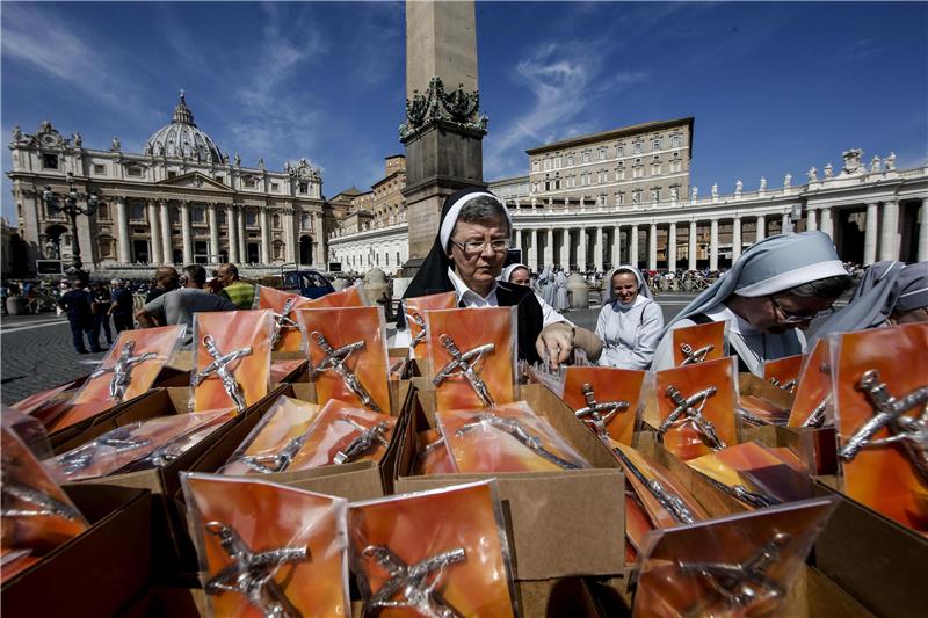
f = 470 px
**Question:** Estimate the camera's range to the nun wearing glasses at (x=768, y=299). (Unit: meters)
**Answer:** 0.872 meters.

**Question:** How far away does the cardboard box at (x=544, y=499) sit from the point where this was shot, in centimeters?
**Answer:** 40.6 centimeters.

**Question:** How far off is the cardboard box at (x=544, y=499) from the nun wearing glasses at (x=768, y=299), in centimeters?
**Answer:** 70.7 centimeters.

